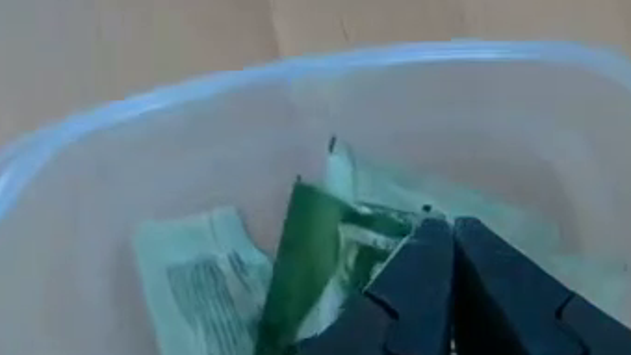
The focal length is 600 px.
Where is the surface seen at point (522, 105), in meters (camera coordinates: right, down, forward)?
(0.056, -0.019, 0.156)

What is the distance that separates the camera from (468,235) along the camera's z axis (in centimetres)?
9.5

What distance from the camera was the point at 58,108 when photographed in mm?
178

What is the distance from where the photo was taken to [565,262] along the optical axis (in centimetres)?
13.9

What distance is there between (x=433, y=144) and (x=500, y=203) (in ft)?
0.080

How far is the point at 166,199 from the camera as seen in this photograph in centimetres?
16.8

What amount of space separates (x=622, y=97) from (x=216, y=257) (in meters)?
0.113

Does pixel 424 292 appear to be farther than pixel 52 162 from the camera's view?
No

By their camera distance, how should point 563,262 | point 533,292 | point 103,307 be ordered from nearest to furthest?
1. point 533,292
2. point 563,262
3. point 103,307

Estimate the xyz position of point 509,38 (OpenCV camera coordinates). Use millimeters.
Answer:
(53, -38, 158)

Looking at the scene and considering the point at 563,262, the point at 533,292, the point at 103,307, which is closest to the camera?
the point at 533,292

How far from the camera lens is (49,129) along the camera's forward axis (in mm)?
177

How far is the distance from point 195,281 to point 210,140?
40mm

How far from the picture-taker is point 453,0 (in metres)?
0.162

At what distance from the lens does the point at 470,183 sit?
0.152 metres

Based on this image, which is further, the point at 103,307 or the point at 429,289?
the point at 103,307

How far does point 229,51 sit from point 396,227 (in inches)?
2.75

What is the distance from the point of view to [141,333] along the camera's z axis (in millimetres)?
163

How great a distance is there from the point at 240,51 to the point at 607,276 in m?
0.114

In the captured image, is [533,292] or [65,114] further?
[65,114]

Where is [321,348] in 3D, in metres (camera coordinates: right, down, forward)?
(0.001, 0.018, 0.064)

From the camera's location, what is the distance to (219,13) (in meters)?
0.173

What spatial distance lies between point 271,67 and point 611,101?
93mm
